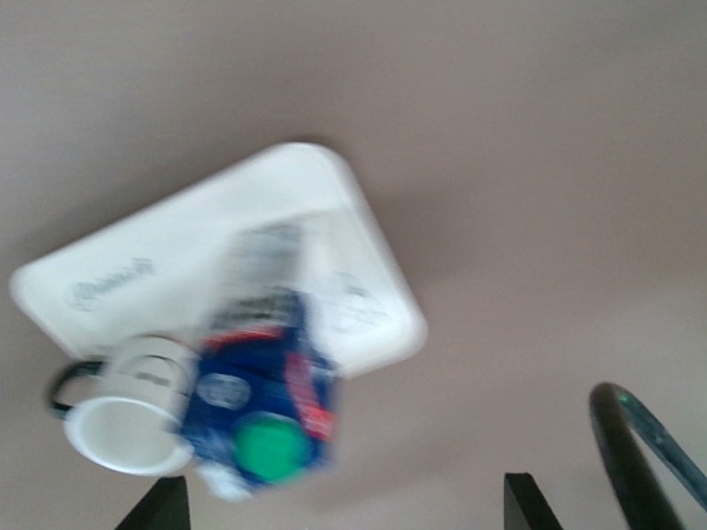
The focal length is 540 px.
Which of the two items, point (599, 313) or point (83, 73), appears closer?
point (83, 73)

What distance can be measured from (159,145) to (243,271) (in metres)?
0.118

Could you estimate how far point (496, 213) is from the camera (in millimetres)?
440

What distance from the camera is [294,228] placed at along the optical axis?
427 millimetres

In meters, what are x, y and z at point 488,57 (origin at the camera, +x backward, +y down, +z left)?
(-0.377, -0.146, -0.095)

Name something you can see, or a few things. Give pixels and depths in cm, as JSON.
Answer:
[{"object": "milk", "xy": [261, 396], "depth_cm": 28.2}]

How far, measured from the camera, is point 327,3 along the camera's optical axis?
1.191ft

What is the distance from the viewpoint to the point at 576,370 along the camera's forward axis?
1.736ft

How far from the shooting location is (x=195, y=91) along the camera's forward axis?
395 mm

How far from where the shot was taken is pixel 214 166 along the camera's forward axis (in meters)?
0.424

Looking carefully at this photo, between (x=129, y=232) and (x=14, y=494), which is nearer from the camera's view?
(x=129, y=232)

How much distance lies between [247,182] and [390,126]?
0.388 feet

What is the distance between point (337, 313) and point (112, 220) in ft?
0.671

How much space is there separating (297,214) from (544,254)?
0.216m

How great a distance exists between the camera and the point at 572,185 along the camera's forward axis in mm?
426

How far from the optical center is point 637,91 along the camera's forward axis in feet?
1.267

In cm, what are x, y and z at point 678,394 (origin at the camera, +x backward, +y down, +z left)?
(-54.4, 13.8, -34.7)

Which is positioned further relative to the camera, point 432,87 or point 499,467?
point 499,467
